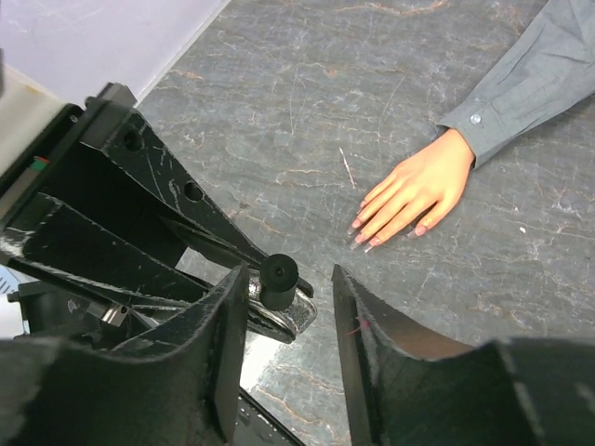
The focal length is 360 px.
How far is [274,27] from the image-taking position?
2.039ft

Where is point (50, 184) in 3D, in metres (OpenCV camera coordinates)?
(-0.084, -0.014, 0.123)

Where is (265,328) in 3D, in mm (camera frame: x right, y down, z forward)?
(-14, 49, 169)

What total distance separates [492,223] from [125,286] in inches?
17.07

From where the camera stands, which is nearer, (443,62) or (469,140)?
(469,140)

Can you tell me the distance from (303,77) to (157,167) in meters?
0.48

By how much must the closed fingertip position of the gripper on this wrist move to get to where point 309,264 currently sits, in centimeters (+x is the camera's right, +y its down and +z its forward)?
(1.9, 3.1, 32.1)

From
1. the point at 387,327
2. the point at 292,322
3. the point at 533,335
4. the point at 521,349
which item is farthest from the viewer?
the point at 533,335

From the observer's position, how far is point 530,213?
0.44 metres

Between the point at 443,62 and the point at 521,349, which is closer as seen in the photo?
the point at 521,349

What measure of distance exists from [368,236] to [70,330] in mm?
340

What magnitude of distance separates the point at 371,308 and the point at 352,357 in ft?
0.04

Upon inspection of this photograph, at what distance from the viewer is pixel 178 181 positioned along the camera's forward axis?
15.1cm

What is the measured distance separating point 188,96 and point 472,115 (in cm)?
43.7

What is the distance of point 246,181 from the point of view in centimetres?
52.9

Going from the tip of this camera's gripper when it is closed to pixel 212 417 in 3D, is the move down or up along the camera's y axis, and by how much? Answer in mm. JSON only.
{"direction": "down", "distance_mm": 22}

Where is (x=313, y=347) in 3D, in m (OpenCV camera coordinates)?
(0.022, 0.149, 0.435)

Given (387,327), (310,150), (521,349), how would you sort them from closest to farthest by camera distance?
1. (521,349)
2. (387,327)
3. (310,150)

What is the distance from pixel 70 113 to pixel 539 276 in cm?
47.1

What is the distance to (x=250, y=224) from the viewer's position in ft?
1.66

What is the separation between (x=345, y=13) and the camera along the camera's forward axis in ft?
1.97

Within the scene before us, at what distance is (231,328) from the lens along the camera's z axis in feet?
0.34

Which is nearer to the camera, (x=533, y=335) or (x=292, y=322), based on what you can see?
(x=292, y=322)

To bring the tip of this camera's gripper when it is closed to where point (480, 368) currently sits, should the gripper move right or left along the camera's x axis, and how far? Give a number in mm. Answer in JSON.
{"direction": "right", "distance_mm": 21}

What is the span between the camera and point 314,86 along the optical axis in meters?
0.56

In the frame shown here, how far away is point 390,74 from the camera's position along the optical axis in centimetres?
54.3

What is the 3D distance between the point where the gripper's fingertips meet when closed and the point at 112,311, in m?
0.10
